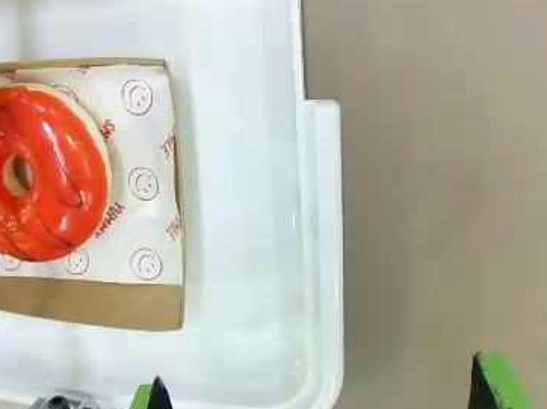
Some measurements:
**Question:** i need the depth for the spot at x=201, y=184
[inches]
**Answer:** roughly 10.7 in

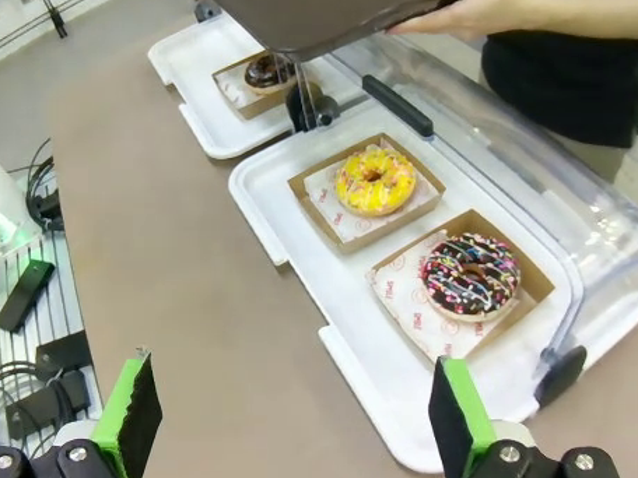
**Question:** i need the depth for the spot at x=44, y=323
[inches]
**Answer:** roughly 30.3 in

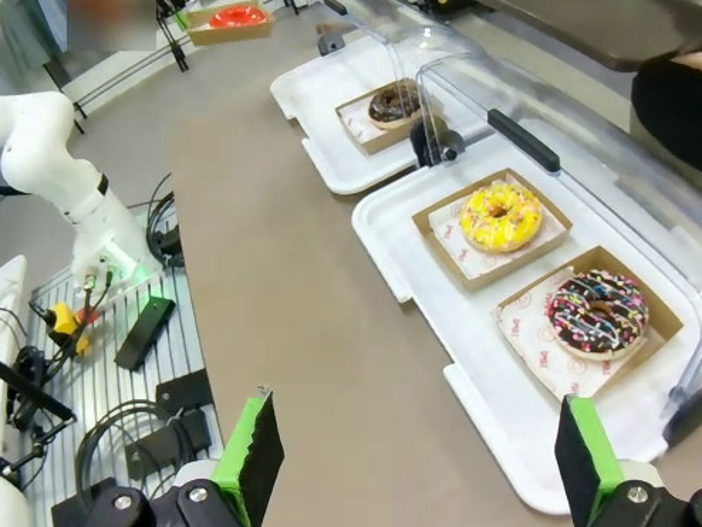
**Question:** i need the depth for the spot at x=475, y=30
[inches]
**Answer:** roughly 107.4 in

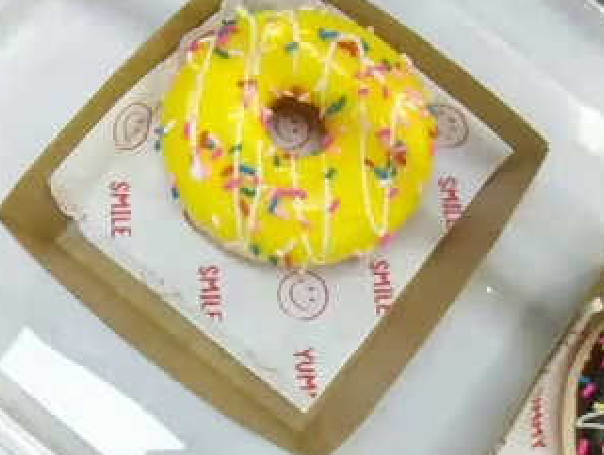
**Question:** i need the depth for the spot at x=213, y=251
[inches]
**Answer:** roughly 9.9 in

